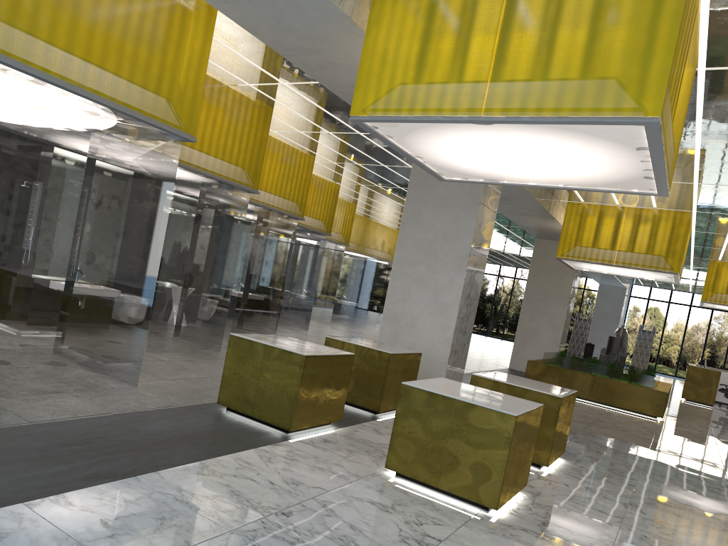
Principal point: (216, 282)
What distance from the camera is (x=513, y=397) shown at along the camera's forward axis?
773 cm

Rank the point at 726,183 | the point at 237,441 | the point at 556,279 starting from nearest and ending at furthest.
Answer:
the point at 237,441 < the point at 726,183 < the point at 556,279

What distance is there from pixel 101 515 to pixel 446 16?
6.18 metres

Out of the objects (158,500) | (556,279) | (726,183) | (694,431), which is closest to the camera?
(158,500)

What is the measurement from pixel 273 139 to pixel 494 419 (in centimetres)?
1204

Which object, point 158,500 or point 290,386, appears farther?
point 290,386

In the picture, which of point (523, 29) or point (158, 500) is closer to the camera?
point (158, 500)

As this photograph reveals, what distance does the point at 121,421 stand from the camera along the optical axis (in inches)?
293

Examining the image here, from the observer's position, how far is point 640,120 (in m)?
5.49

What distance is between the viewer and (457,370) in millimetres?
13459

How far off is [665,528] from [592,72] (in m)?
5.53

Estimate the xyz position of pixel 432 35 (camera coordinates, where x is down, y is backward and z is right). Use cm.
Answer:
(-275, -675, 241)

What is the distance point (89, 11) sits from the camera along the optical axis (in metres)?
7.38

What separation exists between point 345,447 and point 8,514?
494cm

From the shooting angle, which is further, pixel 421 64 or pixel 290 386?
pixel 290 386

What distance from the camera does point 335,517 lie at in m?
5.74

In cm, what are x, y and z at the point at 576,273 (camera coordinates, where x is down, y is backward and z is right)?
(-35, -2373, 1407)

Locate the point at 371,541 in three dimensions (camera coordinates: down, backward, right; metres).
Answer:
(2.28, -5.35, 1.36)

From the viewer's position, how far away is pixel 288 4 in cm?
732

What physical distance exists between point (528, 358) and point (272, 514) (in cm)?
2226

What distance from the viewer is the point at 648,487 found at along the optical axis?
921 cm

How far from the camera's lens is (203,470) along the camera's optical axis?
6311 millimetres

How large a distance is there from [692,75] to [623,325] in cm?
1648
